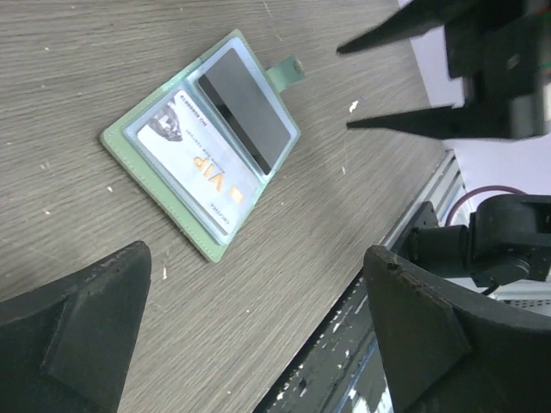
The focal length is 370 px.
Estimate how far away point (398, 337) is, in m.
0.110
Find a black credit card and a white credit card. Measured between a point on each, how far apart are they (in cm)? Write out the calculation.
Black credit card: at (228, 83), depth ≈ 26.9 cm
White credit card: at (185, 142), depth ≈ 23.3 cm
Gap across the image ≈ 5.4 cm
Depth gap = 26.9 - 23.3 = 3.6 cm
Distance = √(gap across the image² + depth gap²) = √(5.4² + 3.6²) = 6.5 cm
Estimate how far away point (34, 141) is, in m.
0.179
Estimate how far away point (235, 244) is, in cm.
26.3
